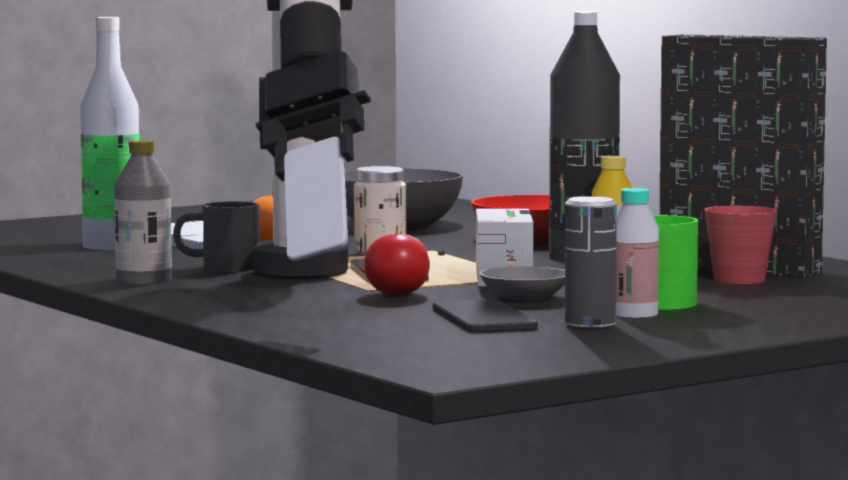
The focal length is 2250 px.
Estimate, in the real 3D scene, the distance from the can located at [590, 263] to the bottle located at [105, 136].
2.8 feet.

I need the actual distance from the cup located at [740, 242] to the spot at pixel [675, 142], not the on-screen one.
0.6 feet.

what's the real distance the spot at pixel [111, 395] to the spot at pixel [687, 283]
9.1 feet.

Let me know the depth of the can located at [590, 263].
7.6 feet.

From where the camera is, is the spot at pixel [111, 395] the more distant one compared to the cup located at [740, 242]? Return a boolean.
True

